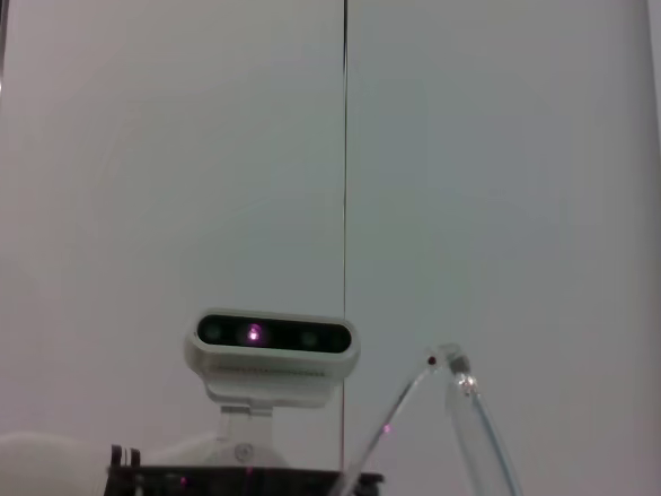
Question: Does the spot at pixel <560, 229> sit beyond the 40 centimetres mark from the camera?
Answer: yes

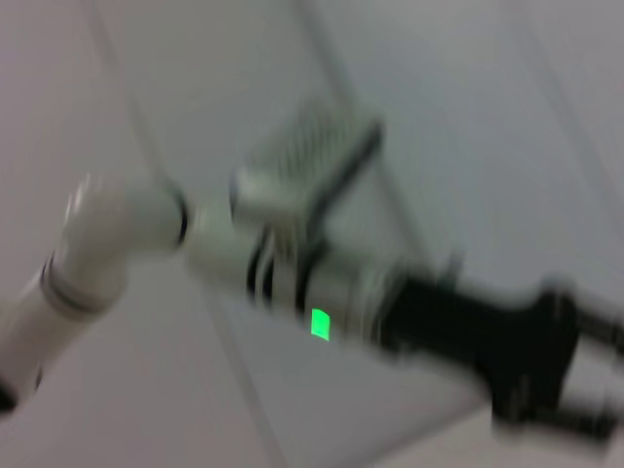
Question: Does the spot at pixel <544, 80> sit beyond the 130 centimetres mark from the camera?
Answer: no

